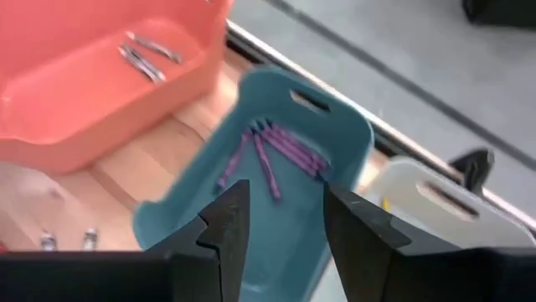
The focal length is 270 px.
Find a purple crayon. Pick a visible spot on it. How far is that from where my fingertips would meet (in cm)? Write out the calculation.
Where the fingertips would meet: at (293, 196), depth ≈ 10.9 cm
Purple crayon: at (246, 135), depth ≈ 32.1 cm
Ahead = object depth − fingertip depth = 32.1 − 10.9 = 21.2 cm
Right of the fingertips ≈ -3.4 cm
Down from the fingertips ≈ -3.5 cm
Straight-line distance = √(ahead² + right² + down²) = √(21.2² + (-3.4)² + (-3.5)²) = 21.8 cm
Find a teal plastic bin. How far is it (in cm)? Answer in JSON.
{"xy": [287, 258], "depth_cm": 26.7}
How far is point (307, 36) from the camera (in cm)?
163.1
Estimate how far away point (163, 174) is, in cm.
30.1
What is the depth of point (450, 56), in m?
1.653
